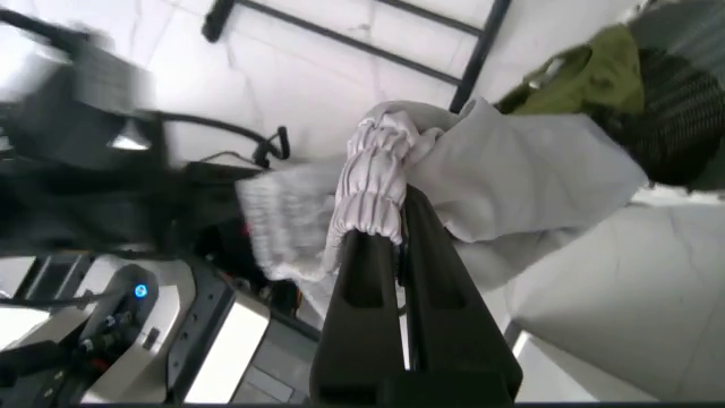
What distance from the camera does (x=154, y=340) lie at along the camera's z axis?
0.443m

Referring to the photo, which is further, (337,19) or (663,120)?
(337,19)

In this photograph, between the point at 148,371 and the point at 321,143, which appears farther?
the point at 321,143

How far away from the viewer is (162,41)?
3.516 feet

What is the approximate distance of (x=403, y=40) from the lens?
0.982 meters

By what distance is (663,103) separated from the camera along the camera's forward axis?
32.21 inches

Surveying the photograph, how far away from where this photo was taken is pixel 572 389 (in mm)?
578

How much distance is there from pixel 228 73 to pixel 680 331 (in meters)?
1.338

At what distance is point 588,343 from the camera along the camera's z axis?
87.8cm

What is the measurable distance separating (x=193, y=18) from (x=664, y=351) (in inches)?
60.11

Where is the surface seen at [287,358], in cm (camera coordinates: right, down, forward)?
(-8.5, 18.1, 42.5)

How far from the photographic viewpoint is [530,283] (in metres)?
0.904

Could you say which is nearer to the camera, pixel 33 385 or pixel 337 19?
pixel 33 385

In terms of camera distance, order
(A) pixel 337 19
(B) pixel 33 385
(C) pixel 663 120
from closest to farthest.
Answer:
1. (B) pixel 33 385
2. (C) pixel 663 120
3. (A) pixel 337 19

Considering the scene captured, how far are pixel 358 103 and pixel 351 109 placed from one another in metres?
0.024

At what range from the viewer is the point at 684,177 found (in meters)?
0.747

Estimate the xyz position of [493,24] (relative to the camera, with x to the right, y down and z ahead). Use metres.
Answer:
(0.339, -0.457, 0.920)

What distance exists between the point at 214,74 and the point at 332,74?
0.344m

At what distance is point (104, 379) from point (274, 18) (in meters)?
0.960

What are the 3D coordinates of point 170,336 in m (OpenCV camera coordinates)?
(-0.234, 0.163, 0.449)

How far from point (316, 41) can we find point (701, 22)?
83.1 centimetres

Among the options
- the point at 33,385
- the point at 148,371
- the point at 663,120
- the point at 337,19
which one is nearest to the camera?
the point at 33,385

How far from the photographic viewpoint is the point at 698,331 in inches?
33.49
